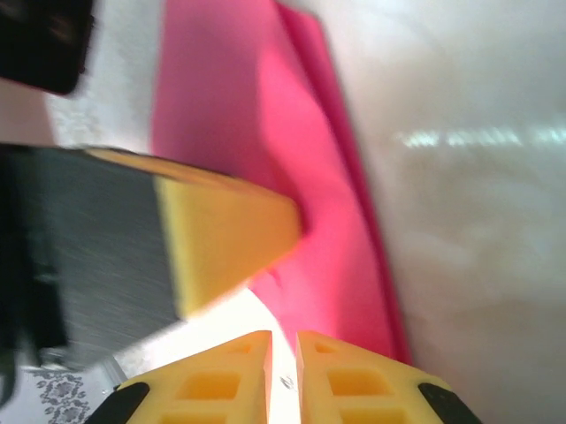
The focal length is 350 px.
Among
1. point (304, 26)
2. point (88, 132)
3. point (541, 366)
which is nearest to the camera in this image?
point (541, 366)

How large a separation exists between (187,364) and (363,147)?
6.4cm

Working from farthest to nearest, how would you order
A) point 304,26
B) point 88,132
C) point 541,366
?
point 88,132
point 304,26
point 541,366

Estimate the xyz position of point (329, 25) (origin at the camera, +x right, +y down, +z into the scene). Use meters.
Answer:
(0.012, -0.048, 0.086)

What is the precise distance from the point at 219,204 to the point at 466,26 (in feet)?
0.201

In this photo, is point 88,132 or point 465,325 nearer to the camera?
point 465,325

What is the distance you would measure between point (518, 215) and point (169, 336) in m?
0.244

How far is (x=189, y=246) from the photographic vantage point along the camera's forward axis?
7.6 cm

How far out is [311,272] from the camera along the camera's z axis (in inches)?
4.30

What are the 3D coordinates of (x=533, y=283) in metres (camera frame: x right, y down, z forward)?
(0.046, 0.013, 0.064)

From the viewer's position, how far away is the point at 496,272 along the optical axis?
0.225ft

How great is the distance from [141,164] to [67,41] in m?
0.046

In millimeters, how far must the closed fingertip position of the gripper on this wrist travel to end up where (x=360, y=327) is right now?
22

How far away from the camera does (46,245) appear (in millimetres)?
81

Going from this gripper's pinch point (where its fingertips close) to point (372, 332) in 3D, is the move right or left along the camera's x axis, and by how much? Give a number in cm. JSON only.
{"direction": "right", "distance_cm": 2.4}

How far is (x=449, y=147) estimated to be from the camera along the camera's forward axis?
0.070 metres

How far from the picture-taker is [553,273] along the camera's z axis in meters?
0.061

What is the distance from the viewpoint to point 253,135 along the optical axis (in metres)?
0.120

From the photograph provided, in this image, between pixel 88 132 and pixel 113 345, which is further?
pixel 88 132

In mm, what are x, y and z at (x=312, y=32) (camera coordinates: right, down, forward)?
(8, -47, 89)

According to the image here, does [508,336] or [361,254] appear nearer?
[508,336]

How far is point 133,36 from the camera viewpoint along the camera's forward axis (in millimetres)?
181

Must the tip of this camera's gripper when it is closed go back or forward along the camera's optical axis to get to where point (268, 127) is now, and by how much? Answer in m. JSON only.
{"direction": "forward", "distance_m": 0.018}

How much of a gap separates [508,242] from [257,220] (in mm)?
55

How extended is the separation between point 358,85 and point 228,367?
70 mm

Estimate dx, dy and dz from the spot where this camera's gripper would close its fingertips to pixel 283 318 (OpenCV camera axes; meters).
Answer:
(-0.001, 0.003, 0.035)

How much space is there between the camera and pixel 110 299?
7.7 cm
